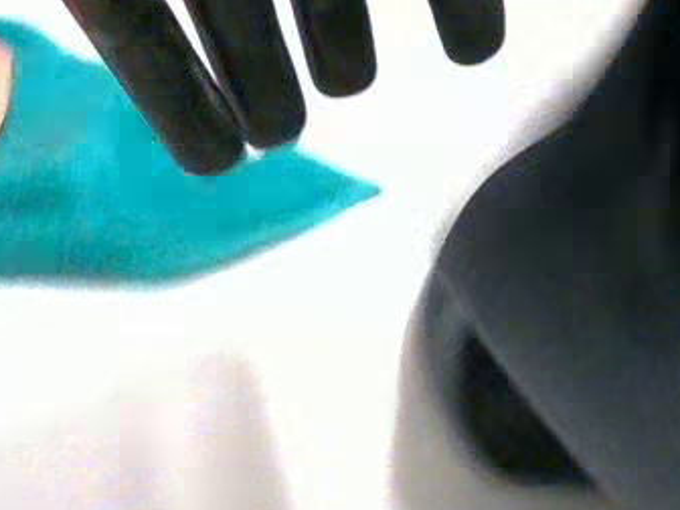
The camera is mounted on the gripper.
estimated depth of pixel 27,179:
29.2 centimeters
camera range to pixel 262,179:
31.6 centimeters
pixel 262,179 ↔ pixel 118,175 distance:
5.2 centimeters
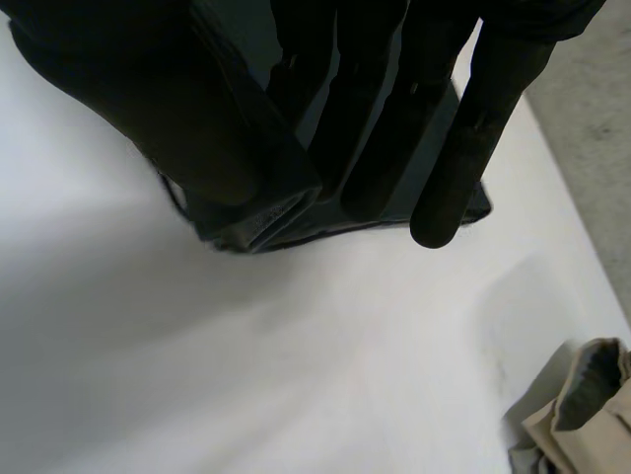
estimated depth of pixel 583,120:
57.8 centimeters
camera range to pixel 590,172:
58.2 centimeters
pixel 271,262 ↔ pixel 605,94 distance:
58.2 centimeters
